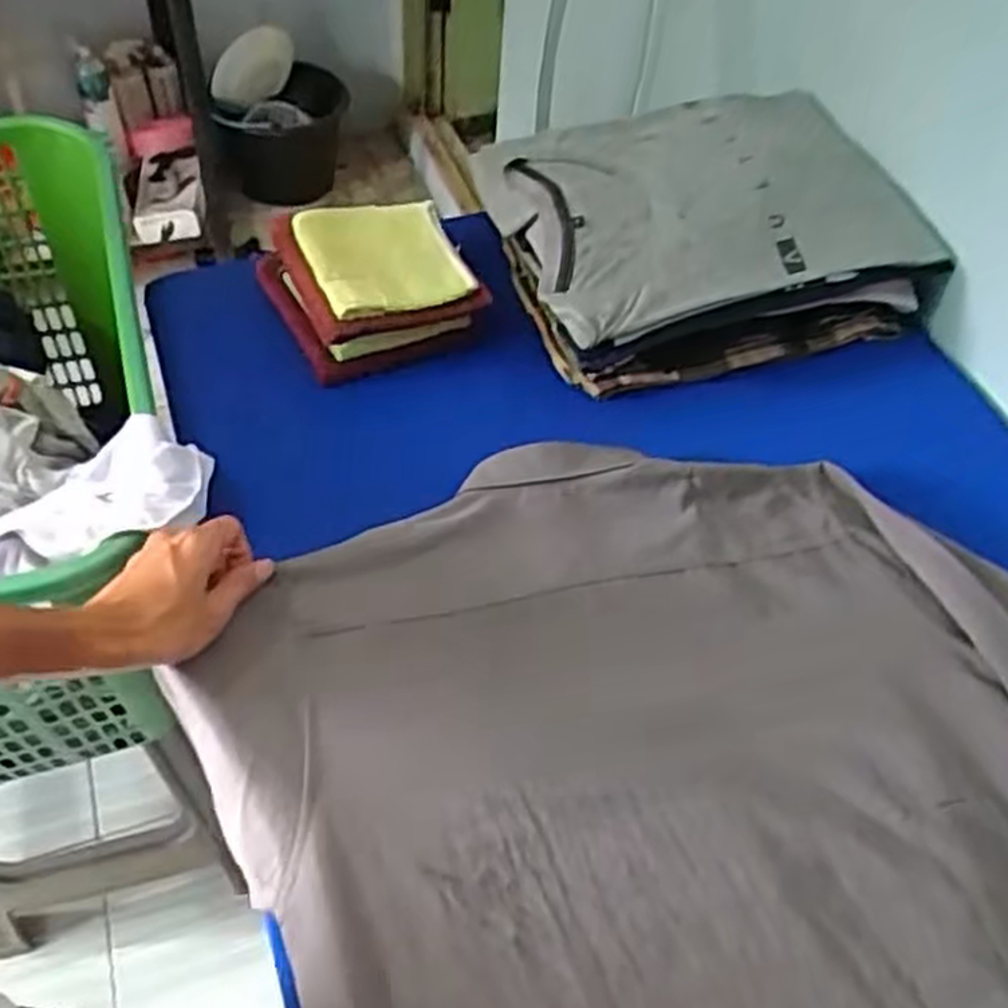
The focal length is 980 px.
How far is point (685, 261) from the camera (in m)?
0.797
